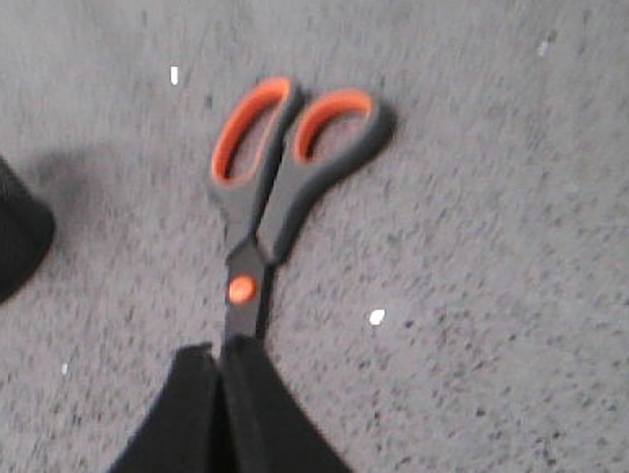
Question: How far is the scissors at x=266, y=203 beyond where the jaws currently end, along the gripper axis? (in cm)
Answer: 19.8

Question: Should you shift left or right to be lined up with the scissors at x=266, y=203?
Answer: right

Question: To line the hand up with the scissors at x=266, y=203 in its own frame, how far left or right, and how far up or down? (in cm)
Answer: right by 2.0, down by 4.8

